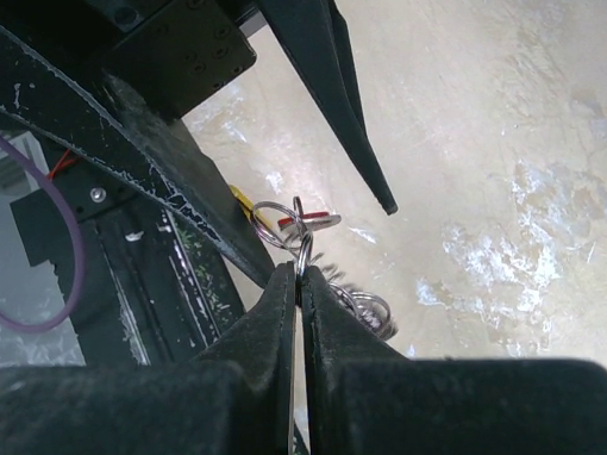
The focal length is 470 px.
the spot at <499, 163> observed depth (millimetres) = 406
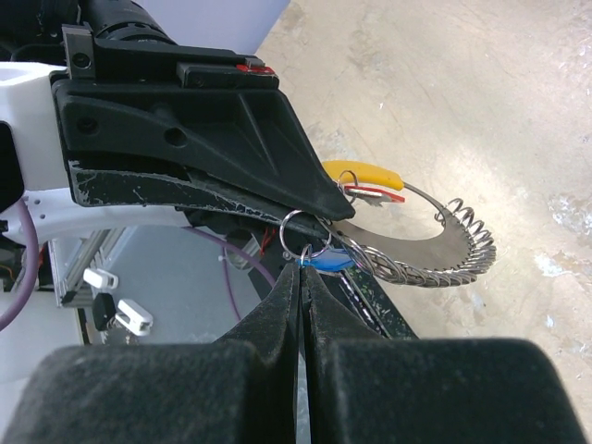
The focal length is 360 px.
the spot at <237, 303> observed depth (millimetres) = 561
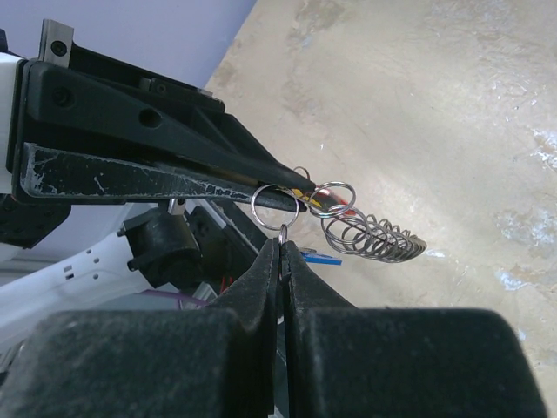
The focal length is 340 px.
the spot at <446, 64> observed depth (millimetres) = 384
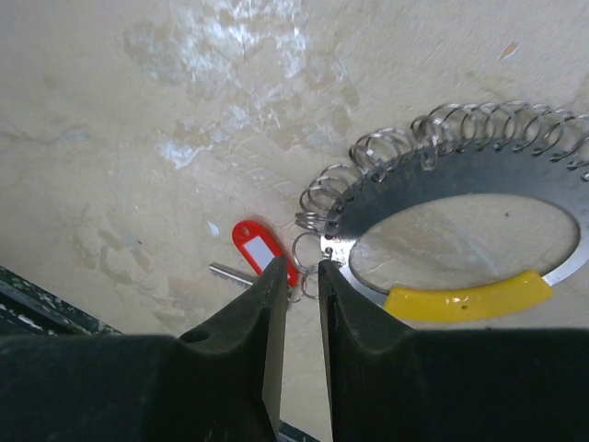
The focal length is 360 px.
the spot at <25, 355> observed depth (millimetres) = 33
